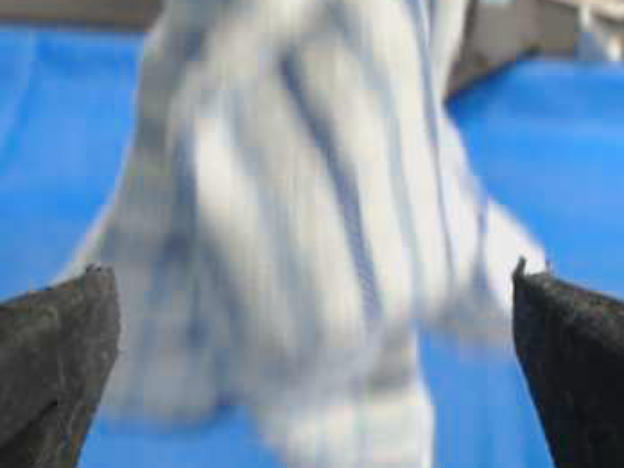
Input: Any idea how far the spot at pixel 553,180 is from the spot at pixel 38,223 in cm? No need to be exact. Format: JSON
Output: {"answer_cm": 28}
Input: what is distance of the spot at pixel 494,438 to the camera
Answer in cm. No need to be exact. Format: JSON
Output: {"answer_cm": 48}
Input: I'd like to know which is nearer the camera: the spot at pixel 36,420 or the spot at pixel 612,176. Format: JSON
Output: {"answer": "spot at pixel 36,420"}
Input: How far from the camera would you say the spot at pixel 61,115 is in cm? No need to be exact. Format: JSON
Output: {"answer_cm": 66}
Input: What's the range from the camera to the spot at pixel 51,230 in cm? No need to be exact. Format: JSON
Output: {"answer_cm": 58}
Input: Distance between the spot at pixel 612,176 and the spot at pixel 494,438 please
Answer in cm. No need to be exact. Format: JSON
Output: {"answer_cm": 21}
